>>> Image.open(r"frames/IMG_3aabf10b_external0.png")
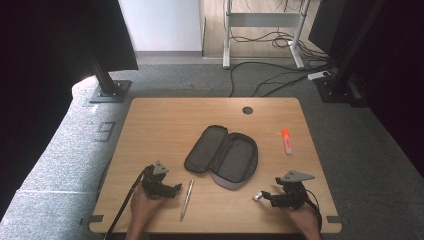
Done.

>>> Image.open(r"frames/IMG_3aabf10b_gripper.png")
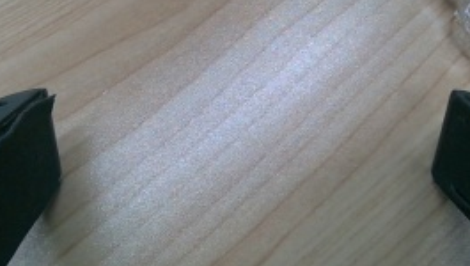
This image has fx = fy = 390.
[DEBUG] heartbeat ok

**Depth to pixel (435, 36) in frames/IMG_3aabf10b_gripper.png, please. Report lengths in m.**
0.114

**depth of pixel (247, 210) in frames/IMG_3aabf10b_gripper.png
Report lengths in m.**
0.095

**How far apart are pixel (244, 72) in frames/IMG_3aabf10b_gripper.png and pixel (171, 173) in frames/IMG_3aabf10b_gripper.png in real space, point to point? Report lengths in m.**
0.034

